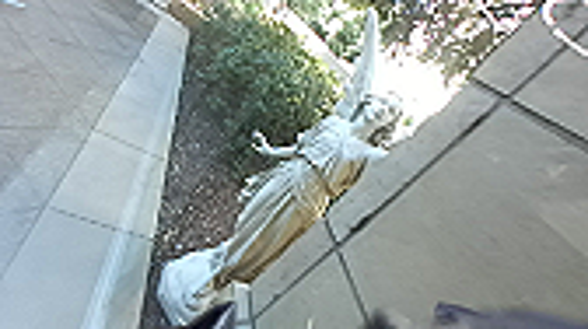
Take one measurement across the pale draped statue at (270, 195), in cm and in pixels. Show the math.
Physical size ≈ 116.7 cm
Opposite edges: (165, 307), (372, 88)
Size in the image = sqrt((372 - 165)^2 + (307 - 88)^2) = 301 px
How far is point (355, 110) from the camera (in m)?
1.060
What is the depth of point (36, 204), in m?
1.307
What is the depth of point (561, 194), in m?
0.409
